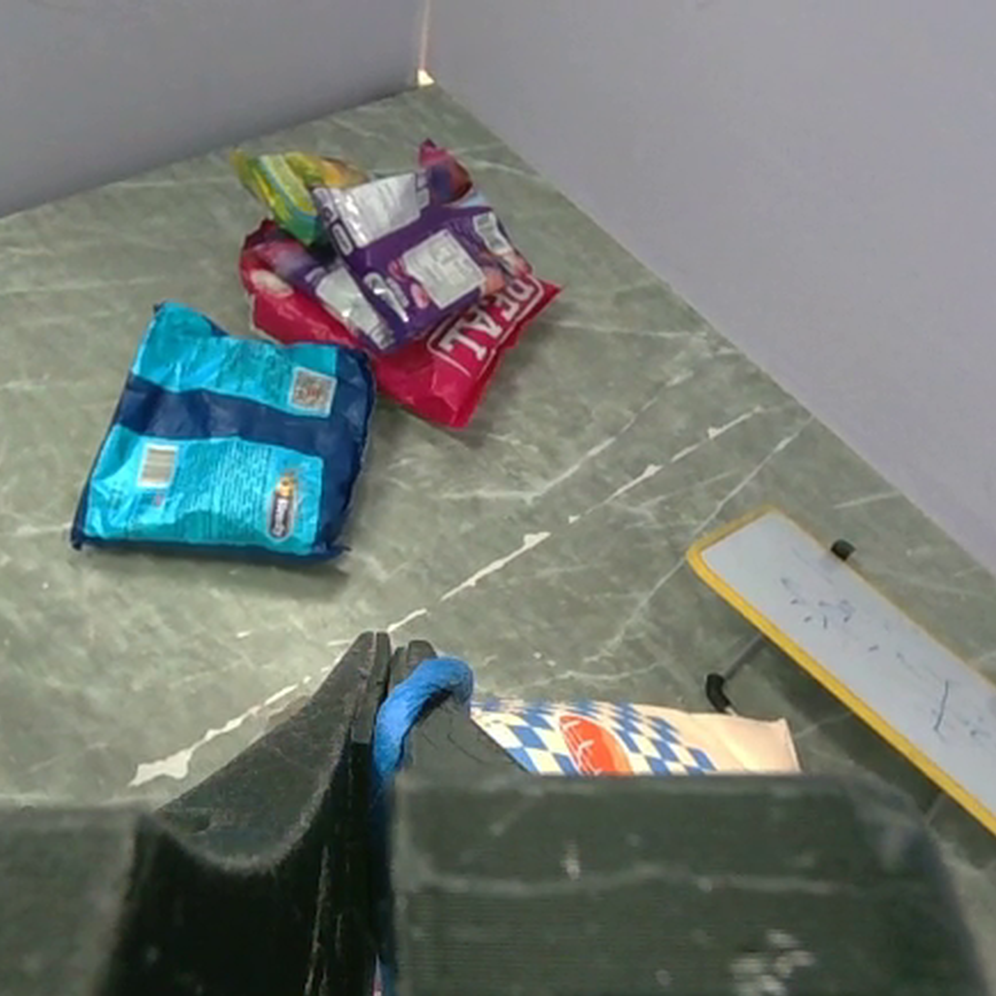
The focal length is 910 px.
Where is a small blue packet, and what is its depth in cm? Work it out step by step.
Location: (237, 437)
Opposite edges: (113, 422), (354, 480)
Size in the image = sqrt((354 - 113)**2 + (480 - 422)**2) = 248 px
Physical size ~ 16.3 cm
Depth = focal length * physical size / size in the image = 910 * 16.3 / 248 = 59.8 cm
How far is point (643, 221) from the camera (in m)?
0.815
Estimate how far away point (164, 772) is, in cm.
52.9
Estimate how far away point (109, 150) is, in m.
0.814
